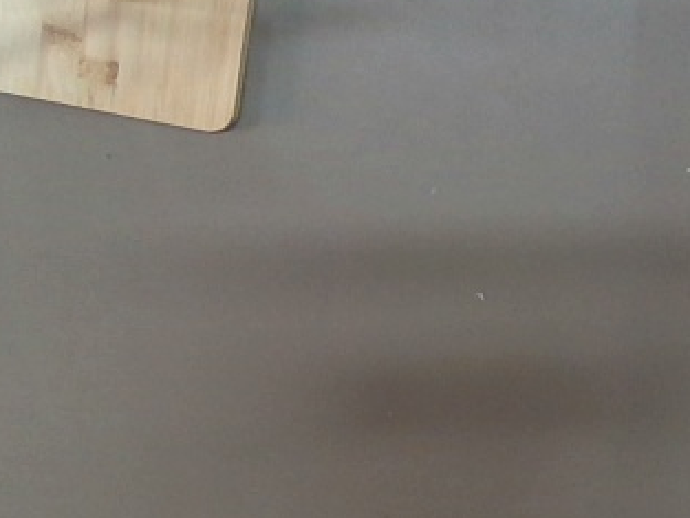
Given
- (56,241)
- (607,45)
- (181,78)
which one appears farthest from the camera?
(56,241)

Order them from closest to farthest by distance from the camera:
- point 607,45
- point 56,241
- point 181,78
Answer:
point 607,45, point 181,78, point 56,241

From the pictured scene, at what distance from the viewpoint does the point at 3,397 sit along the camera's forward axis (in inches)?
23.14

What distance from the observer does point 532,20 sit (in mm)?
487

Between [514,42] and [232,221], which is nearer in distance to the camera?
[514,42]

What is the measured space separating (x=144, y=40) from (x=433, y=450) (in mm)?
306

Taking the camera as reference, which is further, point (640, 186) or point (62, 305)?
point (62, 305)

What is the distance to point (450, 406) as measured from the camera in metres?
0.543

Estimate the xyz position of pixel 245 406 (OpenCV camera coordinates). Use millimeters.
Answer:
(-61, 95, 564)

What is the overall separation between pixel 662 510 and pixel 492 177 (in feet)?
0.807

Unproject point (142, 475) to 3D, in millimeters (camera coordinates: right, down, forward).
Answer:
(-130, 142, 585)

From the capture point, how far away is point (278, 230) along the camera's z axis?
53.7 centimetres

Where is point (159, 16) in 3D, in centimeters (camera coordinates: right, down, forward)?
(-10.5, -14.0, 51.3)

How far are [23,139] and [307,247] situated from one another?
0.183 meters

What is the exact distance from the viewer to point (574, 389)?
528 mm

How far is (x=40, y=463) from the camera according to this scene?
1.948ft

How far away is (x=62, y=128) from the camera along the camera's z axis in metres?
0.545

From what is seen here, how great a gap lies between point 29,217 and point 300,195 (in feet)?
0.554

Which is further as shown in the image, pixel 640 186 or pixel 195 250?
pixel 195 250

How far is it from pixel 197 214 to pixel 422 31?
6.94 inches

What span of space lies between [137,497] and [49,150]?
230 mm

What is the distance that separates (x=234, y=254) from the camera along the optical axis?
54.4 cm

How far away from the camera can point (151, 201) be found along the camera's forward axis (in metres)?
0.545
